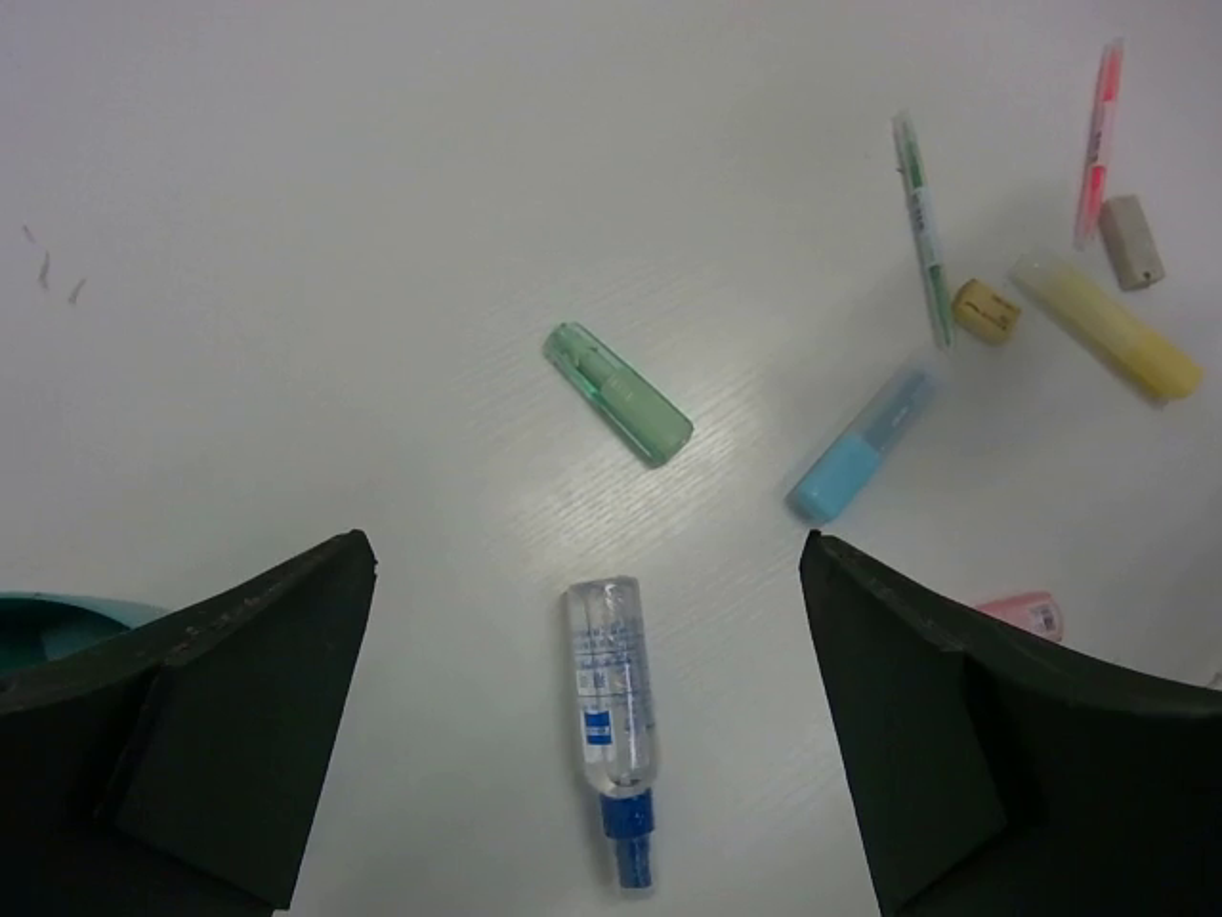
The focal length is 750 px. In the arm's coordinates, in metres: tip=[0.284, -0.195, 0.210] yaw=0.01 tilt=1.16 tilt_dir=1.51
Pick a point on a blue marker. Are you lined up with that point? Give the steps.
Blue marker: at (850, 459)
Spot straight below the gripper: (534, 624)
Error right in the image ≈ 0.154 m
Error up in the image ≈ 0.078 m
Image right, in the arm's axes = (cos(yaw), sin(yaw)) = (cos(0.01), sin(0.01)) = (1.000, 0.010)
Image up, in the arm's axes = (-sin(yaw), cos(yaw)) = (-0.010, 1.000)
Move = error right × image right + error up × image up = 0.154 × (1.000, 0.010) + 0.078 × (-0.010, 1.000) = (0.153, 0.080) m
Goal = tip + move = (0.284, -0.195) + (0.153, 0.080) = (0.437, -0.115) m
Length of the move = √(0.153² + 0.080²) = 0.173 m
Lined up (within 0.02 m)? 0.173 ≥ 0.02, so no
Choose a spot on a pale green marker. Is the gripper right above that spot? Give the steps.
Pale green marker: at (902, 125)
Spot straight below the gripper: (534, 624)
Error right in the image ≈ 0.209 m
Error up in the image ≈ 0.287 m
Image right, in the arm's axes = (cos(yaw), sin(yaw)) = (cos(0.01), sin(0.01)) = (1.000, 0.010)
Image up, in the arm's axes = (-sin(yaw), cos(yaw)) = (-0.010, 1.000)
Move = error right × image right + error up × image up = 0.209 × (1.000, 0.010) + 0.287 × (-0.010, 1.000) = (0.206, 0.289) m
Goal = tip + move = (0.284, -0.195) + (0.206, 0.289) = (0.490, 0.094) m
Length of the move = √(0.206² + 0.289²) = 0.355 m
Lined up (within 0.02 m)? 0.355 ≥ 0.02, so no
